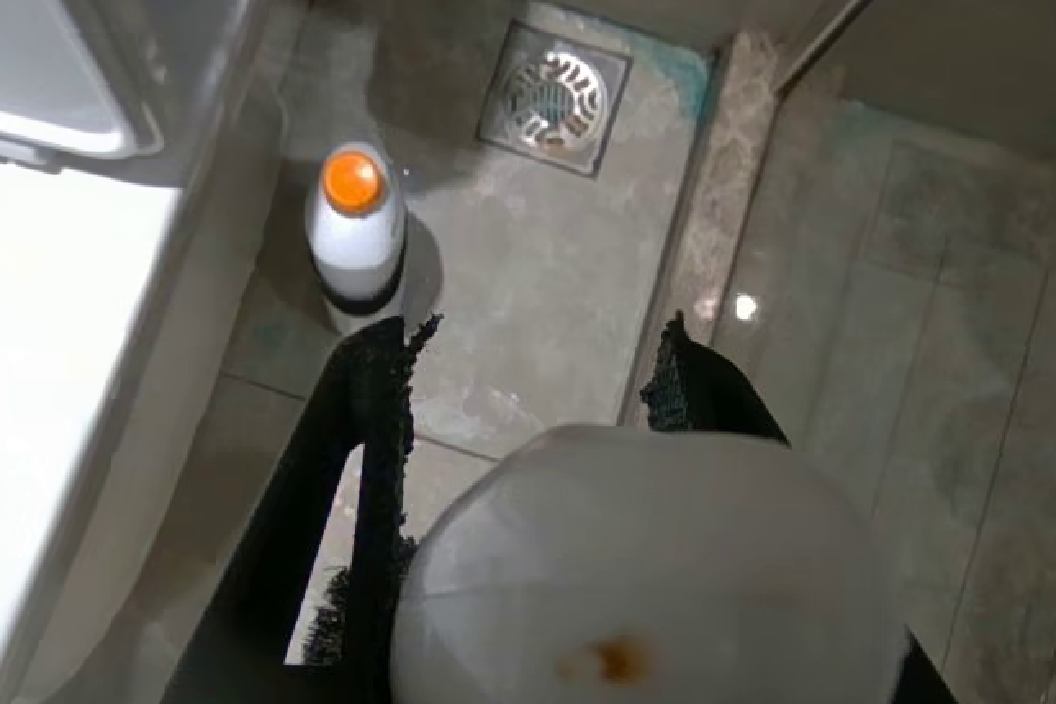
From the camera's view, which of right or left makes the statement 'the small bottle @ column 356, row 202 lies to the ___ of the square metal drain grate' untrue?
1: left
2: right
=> 2
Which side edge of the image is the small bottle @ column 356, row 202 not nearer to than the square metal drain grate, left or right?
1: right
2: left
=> 1
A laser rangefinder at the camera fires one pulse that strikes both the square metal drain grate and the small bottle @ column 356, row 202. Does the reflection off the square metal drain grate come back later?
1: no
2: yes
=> 2
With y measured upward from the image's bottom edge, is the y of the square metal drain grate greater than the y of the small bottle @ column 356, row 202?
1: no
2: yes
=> 2
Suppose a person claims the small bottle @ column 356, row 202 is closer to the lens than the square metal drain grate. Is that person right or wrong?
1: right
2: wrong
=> 1
